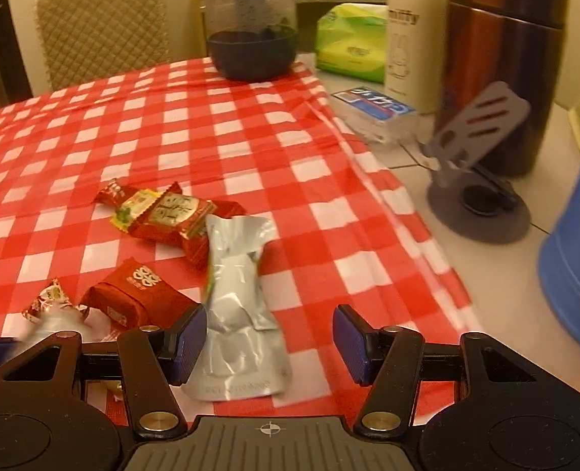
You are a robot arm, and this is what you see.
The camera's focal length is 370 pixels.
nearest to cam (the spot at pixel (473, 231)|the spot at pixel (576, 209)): the spot at pixel (576, 209)
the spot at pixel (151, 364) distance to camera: 0.076m
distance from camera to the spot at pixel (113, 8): 0.930m
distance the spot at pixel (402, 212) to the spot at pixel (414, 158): 0.095m
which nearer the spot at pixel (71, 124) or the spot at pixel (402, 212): the spot at pixel (402, 212)
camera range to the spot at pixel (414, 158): 0.332m
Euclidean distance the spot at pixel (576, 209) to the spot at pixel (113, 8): 1.247m
